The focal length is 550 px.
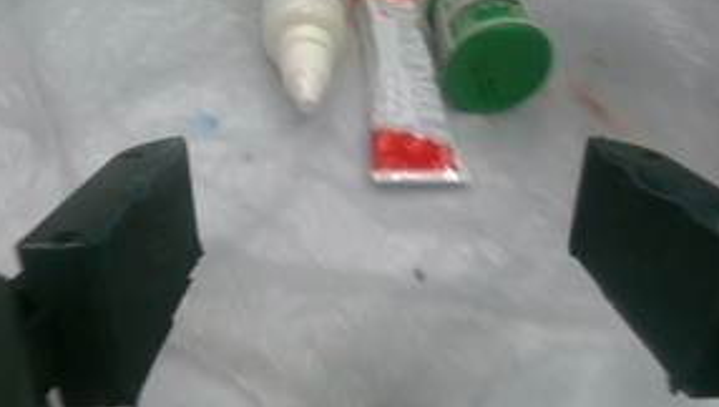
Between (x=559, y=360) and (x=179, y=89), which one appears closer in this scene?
(x=559, y=360)

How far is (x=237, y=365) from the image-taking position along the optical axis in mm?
142

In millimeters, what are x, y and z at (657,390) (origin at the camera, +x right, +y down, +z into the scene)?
(84, 53, 153)

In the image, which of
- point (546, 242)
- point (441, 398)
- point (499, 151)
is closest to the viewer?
point (441, 398)

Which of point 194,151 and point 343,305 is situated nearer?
point 343,305

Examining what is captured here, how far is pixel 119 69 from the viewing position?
0.198 meters

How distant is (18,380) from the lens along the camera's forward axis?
0.057 meters

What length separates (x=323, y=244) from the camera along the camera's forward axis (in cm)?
16.6

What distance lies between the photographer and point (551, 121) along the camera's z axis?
0.211m

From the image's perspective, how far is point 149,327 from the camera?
8.6cm

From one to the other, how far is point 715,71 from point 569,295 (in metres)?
0.147

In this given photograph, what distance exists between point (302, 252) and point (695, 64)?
200mm

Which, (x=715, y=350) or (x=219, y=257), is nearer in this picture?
(x=715, y=350)

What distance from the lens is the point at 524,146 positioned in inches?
7.93

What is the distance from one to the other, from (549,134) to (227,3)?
0.141m

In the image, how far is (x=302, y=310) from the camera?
6.04 inches

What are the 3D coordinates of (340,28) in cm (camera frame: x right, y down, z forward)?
(-0.7, -6.6, 20.6)

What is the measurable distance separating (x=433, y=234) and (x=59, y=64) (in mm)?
146

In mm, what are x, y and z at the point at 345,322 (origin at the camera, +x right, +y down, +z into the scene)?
(-4, 33, 153)

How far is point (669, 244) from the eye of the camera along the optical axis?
8.4 cm

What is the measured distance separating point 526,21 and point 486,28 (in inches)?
0.56

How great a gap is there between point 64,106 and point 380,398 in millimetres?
141

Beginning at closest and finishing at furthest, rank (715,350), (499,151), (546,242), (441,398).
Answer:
(715,350), (441,398), (546,242), (499,151)
